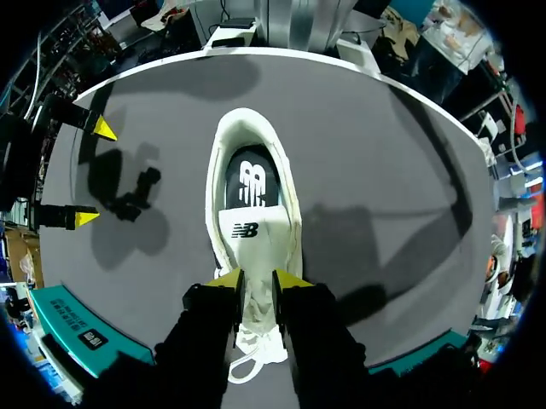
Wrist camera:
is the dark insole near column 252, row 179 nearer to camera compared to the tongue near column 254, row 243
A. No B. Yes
A. No
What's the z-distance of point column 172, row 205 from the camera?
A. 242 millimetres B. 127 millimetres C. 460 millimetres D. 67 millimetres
A. 242 millimetres
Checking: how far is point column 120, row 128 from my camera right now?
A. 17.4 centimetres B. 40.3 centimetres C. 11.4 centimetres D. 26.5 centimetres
D. 26.5 centimetres
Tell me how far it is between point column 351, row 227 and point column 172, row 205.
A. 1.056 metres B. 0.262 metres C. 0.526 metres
B. 0.262 metres
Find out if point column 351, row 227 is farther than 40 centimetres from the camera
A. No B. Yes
A. No
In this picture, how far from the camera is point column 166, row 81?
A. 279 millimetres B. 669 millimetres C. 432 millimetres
A. 279 millimetres
